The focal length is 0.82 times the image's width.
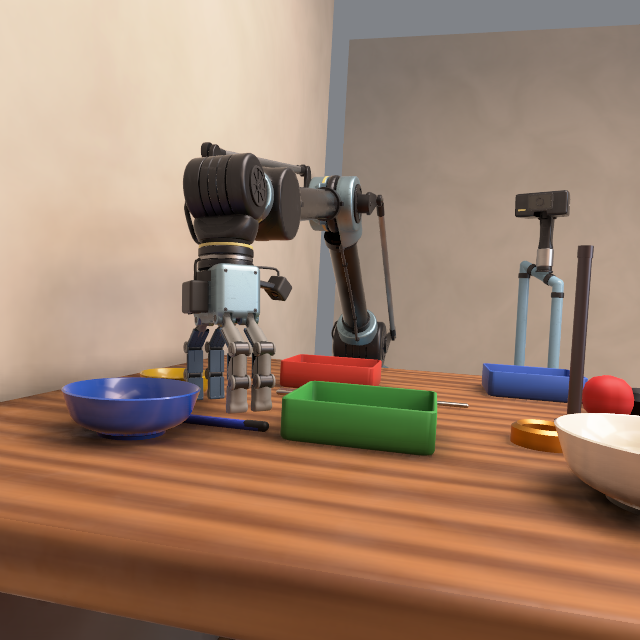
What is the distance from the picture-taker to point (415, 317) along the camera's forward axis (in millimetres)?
3471

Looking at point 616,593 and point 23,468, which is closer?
point 616,593

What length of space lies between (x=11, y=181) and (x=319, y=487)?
542 mm

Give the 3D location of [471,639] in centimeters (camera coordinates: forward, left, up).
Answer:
(26.7, -7.7, -16.2)

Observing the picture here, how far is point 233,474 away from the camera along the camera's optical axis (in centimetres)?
43.5

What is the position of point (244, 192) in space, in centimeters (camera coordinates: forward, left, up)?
(57.7, 8.3, 13.9)

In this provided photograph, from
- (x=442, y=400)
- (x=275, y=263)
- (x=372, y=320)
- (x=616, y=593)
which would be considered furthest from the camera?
(x=275, y=263)

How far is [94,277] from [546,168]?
10.335ft

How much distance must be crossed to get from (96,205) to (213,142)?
0.471 metres

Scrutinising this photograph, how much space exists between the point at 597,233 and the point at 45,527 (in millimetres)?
3513

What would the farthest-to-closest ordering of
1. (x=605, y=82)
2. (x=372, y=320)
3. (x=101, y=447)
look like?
(x=605, y=82)
(x=372, y=320)
(x=101, y=447)

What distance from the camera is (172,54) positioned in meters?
1.011

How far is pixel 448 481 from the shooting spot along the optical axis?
1.471 feet

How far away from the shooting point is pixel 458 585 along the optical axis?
0.916 ft

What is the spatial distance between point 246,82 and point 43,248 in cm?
87.7

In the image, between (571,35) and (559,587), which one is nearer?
(559,587)

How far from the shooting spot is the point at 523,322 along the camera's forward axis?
5.529 ft

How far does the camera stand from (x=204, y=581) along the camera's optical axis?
29.8 centimetres

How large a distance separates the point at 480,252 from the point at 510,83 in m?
1.072

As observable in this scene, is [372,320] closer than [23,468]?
No

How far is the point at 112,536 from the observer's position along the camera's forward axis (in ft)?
1.036

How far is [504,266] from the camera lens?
131.72 inches

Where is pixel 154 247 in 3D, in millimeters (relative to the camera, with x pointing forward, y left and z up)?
(990, 311, 136)
